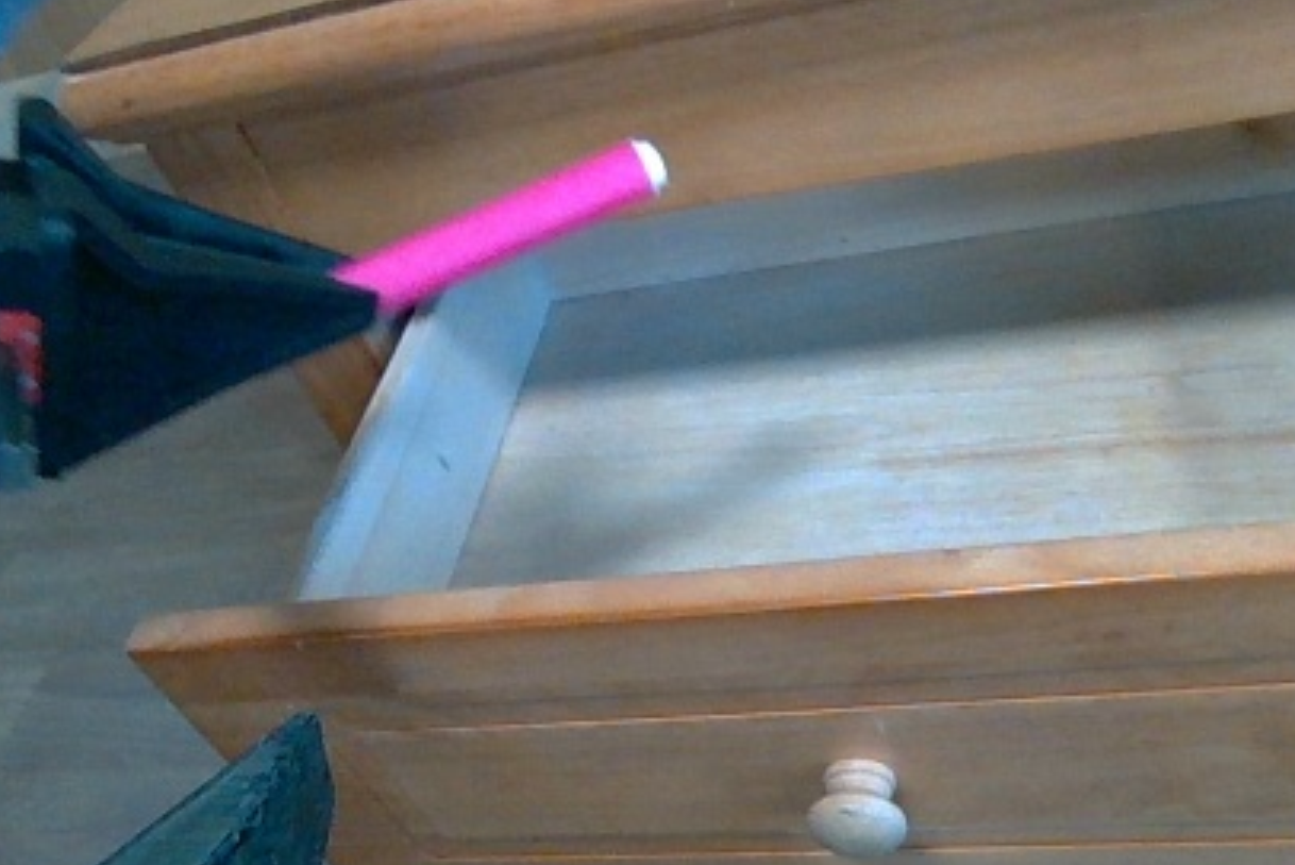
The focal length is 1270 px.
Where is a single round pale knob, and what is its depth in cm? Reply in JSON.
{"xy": [856, 805], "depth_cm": 32.2}
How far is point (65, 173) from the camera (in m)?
0.27
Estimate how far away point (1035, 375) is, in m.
0.47
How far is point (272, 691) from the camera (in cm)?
34.5
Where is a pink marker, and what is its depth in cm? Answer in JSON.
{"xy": [502, 225], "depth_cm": 31.3}
